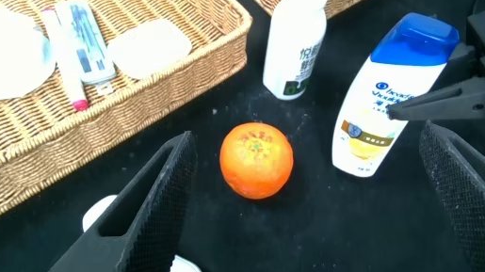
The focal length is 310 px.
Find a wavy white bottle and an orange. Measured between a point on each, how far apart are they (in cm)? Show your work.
Wavy white bottle: pixel (299, 23), depth ≈ 29.8 cm
Orange: pixel (256, 152), depth ≈ 27.4 cm
Gap across the image ≈ 13.3 cm
Depth gap = 29.8 - 27.4 = 2.4 cm
Total distance = √(gap across the image² + depth gap²) = √(13.3² + 2.4²) = 13.5 cm
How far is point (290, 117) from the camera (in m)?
0.380
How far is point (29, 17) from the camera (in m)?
0.351
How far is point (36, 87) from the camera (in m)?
0.331
